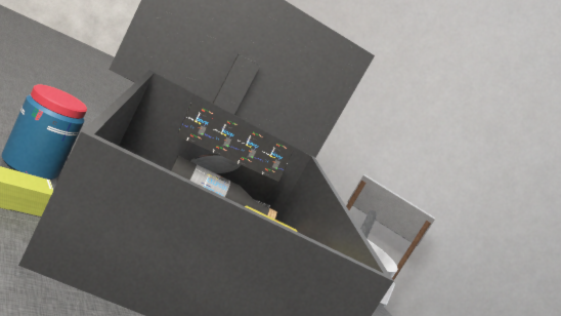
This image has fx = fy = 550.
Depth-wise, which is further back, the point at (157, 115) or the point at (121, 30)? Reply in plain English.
I think the point at (121, 30).

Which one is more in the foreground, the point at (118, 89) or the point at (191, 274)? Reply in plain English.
Looks like the point at (191, 274).

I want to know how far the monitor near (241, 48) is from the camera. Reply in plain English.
Roughly 130.8 centimeters.

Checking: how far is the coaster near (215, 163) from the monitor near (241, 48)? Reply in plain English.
That's roughly 32.1 centimeters.

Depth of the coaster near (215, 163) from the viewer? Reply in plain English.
Estimated at 113.2 centimeters.

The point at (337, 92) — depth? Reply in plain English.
I'd say 136.9 centimeters.

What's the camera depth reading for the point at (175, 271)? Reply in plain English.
The depth is 63.5 centimeters.

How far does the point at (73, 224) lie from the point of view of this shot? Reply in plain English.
It's 60.8 centimeters away.

